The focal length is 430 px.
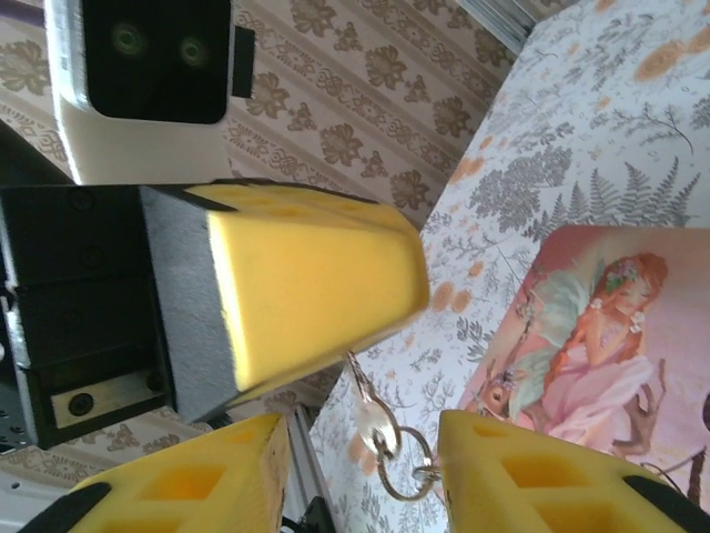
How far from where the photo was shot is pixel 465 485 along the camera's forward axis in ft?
0.243

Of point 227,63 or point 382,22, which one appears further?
point 382,22

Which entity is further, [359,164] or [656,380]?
[359,164]

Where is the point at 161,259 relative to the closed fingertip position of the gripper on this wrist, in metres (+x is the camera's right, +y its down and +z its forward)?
(-0.047, -0.037, 0.007)

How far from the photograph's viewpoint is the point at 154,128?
129 millimetres

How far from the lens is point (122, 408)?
12.1cm

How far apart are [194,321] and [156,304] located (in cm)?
3.3

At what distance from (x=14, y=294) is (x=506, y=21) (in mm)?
795

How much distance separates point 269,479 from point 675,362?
6.76 inches

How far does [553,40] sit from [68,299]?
2.153ft

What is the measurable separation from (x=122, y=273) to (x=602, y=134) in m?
0.430

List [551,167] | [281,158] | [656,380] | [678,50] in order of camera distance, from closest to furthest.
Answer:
[656,380]
[678,50]
[551,167]
[281,158]

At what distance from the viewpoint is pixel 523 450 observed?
2.80 inches

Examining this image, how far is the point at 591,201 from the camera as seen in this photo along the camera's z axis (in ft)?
1.231

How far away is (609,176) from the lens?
1.219 ft

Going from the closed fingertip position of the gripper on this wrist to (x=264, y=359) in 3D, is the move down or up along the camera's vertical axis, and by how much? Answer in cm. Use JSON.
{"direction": "up", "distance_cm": 1.9}

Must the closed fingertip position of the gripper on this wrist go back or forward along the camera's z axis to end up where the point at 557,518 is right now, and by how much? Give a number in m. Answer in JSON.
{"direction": "back", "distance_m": 0.034}

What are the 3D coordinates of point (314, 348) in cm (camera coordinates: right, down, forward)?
(-0.8, 1.5, 7.9)

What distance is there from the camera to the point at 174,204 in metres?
0.091

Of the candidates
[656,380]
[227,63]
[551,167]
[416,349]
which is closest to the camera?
[227,63]

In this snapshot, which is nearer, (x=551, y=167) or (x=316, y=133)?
(x=551, y=167)

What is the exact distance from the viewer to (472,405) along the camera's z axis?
255mm

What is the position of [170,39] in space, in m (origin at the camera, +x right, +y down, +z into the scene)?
(-0.054, -0.065, 0.122)

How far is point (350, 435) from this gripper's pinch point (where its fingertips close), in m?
0.478

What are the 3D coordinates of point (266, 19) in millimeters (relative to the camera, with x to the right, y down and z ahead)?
(-133, -359, 625)

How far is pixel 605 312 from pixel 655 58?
318 mm

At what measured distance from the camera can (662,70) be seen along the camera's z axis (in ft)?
1.231
